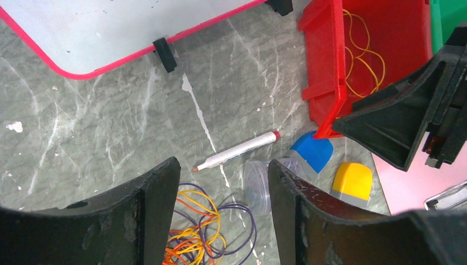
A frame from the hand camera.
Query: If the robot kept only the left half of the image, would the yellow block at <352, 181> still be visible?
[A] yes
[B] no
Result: B
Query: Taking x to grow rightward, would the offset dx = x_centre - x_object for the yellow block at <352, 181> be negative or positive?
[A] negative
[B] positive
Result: A
